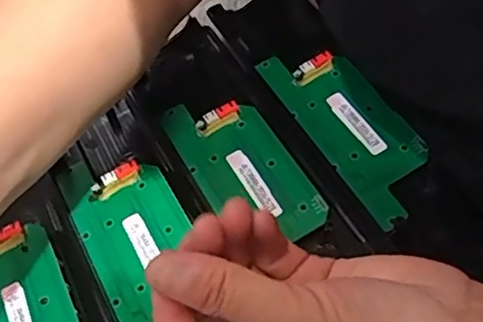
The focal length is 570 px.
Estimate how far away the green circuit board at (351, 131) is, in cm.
33.9
